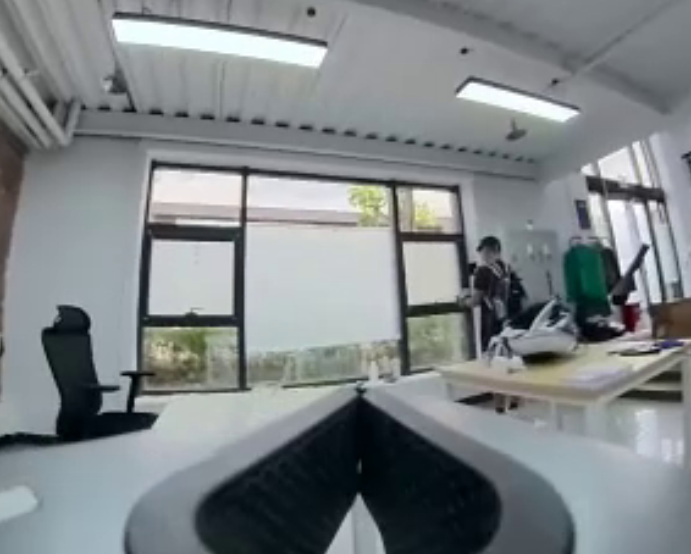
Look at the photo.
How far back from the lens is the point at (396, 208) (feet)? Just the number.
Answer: 13.3
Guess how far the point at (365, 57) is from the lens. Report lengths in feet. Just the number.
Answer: 7.6
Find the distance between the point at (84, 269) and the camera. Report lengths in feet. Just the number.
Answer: 9.2
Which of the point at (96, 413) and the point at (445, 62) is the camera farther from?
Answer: point at (445, 62)
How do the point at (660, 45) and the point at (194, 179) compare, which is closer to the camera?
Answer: point at (660, 45)
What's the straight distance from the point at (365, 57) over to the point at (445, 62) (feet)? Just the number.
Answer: 2.0
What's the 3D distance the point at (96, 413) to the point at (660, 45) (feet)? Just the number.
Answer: 15.6
